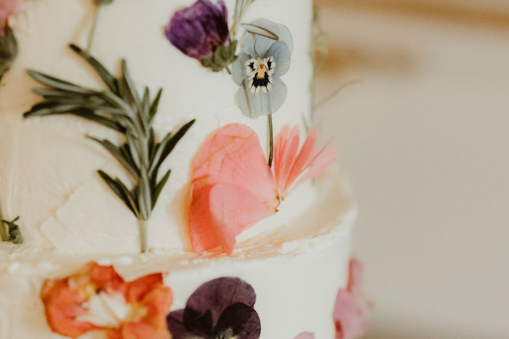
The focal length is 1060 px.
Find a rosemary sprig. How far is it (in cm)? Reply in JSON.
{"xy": [124, 123], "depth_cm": 25.9}
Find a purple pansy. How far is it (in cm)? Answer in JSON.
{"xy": [210, 332], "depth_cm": 26.4}
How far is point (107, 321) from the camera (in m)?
0.256
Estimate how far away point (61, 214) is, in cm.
26.5
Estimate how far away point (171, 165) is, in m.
0.267
